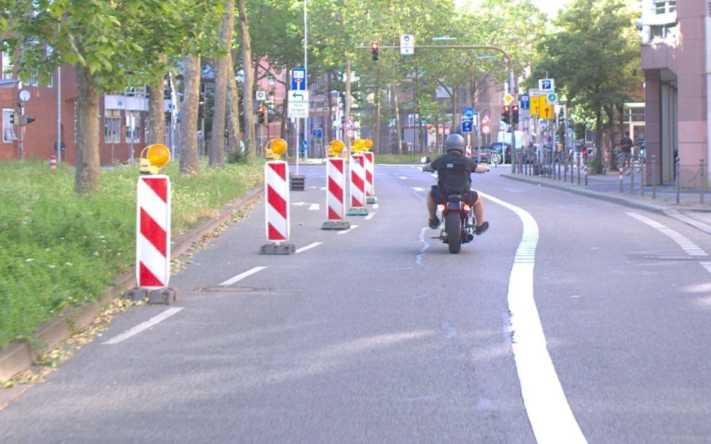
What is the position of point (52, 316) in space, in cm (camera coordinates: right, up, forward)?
(-215, -66, 1462)

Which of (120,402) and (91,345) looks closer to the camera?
(120,402)

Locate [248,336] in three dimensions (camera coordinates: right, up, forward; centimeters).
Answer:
(-82, -87, 1575)

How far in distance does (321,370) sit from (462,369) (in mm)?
935

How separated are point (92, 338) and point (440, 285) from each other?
6.62m

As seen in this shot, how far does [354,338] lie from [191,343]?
1287 mm

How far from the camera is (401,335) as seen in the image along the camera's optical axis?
15.9 meters

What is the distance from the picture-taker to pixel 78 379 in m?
12.9

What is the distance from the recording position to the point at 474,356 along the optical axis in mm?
14385

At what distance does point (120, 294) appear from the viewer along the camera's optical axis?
57.7ft

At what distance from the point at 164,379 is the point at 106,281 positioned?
185 inches

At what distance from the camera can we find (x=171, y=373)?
1333 centimetres

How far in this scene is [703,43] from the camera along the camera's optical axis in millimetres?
55702

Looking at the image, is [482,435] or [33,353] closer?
[482,435]

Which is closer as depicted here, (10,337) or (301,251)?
(10,337)

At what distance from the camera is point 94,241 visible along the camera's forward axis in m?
20.5

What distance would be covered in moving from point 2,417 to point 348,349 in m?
4.09

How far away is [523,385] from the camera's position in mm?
12720

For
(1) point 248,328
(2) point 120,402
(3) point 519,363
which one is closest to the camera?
(2) point 120,402

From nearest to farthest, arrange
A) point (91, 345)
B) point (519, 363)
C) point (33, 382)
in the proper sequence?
point (33, 382) < point (519, 363) < point (91, 345)

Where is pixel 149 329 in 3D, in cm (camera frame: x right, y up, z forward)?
(-161, -84, 1613)

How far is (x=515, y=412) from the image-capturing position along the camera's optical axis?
11.5 meters

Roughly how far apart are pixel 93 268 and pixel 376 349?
10.5ft
